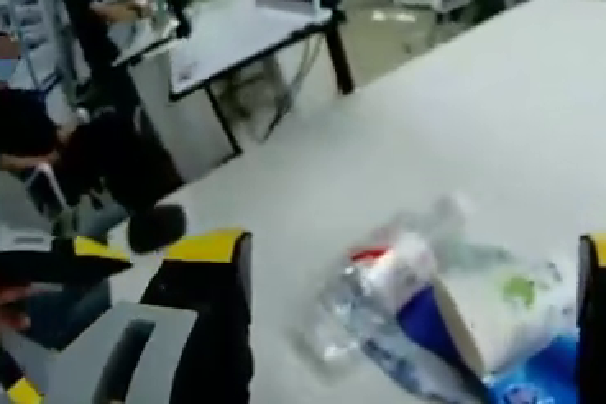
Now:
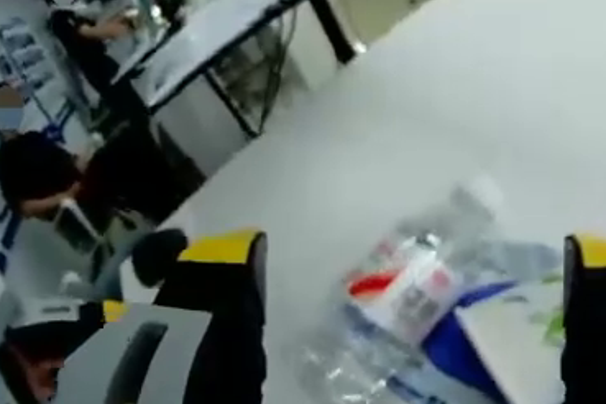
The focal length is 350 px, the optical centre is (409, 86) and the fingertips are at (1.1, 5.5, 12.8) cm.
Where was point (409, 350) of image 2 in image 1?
[386, 321]
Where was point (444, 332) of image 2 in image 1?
[419, 309]
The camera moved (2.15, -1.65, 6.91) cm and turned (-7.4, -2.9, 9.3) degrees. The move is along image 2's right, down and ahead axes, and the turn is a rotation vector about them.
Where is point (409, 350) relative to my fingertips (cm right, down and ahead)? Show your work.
Match in image 1: (386, 321)
Lens distortion: too large to triangulate
Depth ≈ 17.2 cm
Right of the camera ≈ 0.0 cm
Down from the camera ≈ 16.4 cm
Offset = (right, down, depth) - fingertips = (0.0, 16.4, 17.2) - (1.1, 5.5, 12.8) = (-1.1, 10.9, 4.4) cm
Would the fingertips close on that exact spot? no
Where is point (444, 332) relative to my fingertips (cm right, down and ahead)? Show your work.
Match in image 1: (419, 309)
Lens distortion: too large to triangulate
Depth ≈ 17.1 cm
Right of the camera ≈ 2.1 cm
Down from the camera ≈ 14.8 cm
Offset = (right, down, depth) - fingertips = (2.1, 14.8, 17.1) - (1.1, 5.5, 12.8) = (1.0, 9.3, 4.3) cm
Would the fingertips close on that exact spot? no
